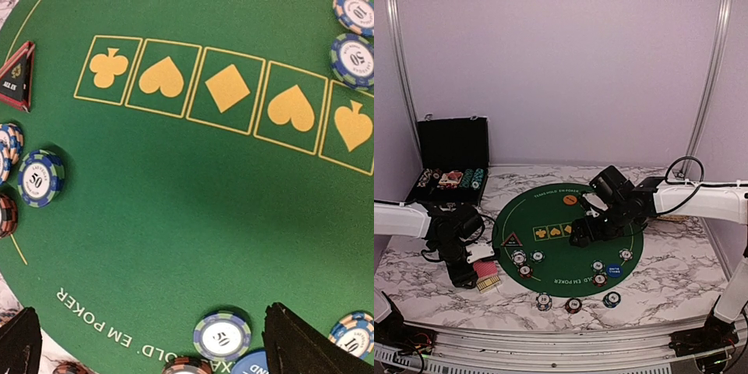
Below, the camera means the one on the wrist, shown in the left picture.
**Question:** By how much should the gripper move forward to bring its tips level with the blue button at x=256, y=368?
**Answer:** About 2.1 cm.

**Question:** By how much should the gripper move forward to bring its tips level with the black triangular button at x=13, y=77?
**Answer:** About 17.4 cm.

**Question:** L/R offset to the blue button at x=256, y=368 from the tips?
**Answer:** Just about 7.4 cm right.

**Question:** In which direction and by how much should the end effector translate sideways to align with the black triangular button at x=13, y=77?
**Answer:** 12.4 cm left or so.

